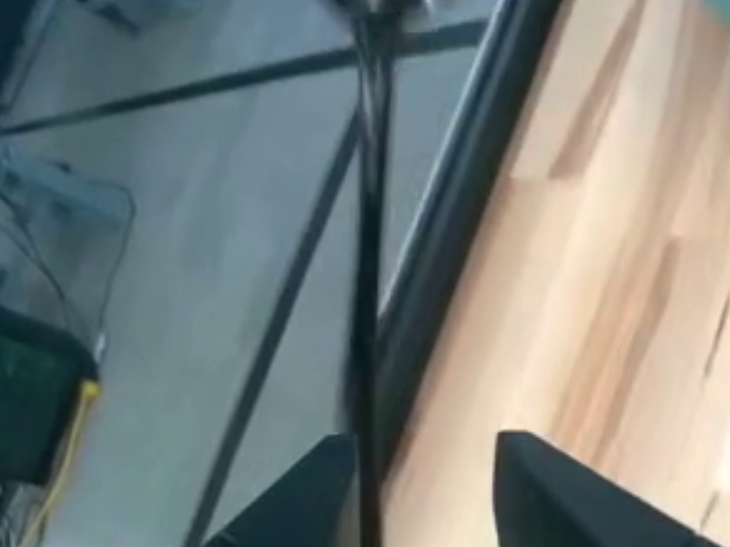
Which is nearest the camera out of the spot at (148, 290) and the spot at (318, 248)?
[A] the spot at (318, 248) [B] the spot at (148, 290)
A
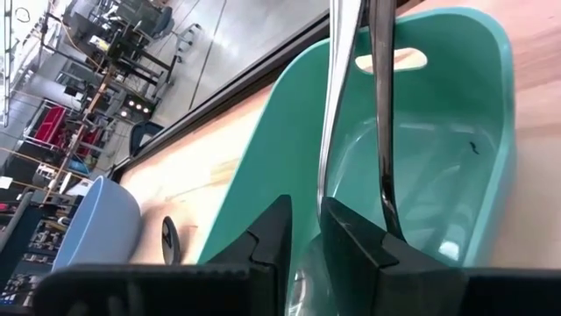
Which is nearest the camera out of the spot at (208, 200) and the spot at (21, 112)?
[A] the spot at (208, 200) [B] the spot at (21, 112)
A
